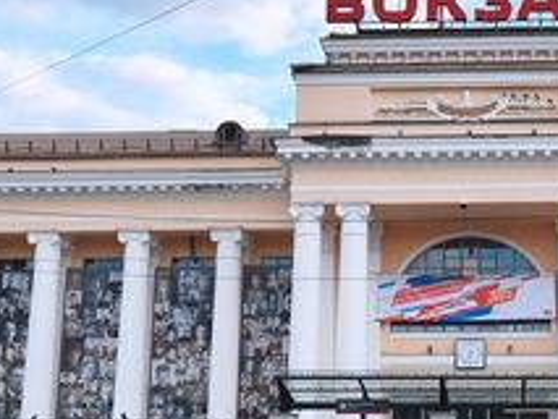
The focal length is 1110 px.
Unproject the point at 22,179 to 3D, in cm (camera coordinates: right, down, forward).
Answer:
(-807, -91, 3743)

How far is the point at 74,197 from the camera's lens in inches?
1471

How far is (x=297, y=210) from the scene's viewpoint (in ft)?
110

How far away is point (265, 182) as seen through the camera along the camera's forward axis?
35.7 m

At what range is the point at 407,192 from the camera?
33120mm

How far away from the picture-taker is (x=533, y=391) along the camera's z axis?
25.6 m

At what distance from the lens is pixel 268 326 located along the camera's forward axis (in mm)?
36084

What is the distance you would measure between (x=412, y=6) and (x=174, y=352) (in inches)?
539

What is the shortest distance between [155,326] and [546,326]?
12716 millimetres

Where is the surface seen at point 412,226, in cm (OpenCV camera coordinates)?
(428, 53, 3552)

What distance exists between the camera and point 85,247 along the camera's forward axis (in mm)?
38546

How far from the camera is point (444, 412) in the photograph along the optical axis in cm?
2409

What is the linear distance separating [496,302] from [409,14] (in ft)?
32.8

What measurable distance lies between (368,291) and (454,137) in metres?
5.56

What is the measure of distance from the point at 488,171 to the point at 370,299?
544 centimetres

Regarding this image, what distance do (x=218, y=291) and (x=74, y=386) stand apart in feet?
19.0

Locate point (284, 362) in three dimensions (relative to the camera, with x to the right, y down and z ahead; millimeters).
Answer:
(168, 4897, 35607)

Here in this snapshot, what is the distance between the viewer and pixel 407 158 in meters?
33.1
